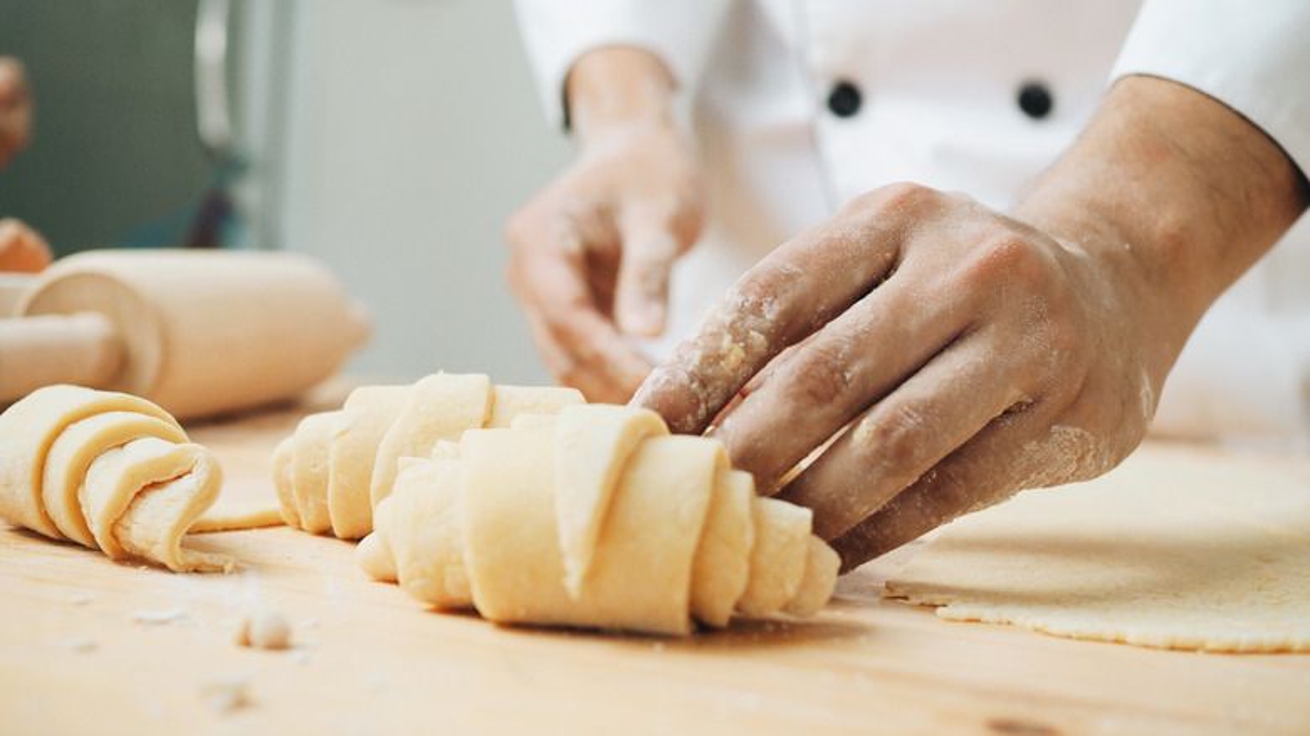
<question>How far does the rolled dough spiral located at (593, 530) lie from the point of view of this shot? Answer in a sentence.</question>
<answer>The rolled dough spiral located at (593, 530) sits about 0.445 m away.</answer>
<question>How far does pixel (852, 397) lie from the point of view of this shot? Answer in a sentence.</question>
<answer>Pixel (852, 397) sits about 0.491 m away.</answer>
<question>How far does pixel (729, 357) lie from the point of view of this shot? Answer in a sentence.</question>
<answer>Pixel (729, 357) sits about 0.492 m away.</answer>
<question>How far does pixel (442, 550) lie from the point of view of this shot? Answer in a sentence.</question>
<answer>Pixel (442, 550) sits about 0.470 m away.</answer>
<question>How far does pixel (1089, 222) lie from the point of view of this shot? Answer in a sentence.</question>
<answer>Pixel (1089, 222) sits about 0.565 m away.</answer>
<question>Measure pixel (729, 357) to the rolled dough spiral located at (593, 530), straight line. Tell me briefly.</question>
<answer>Estimated: 0.076 m.</answer>
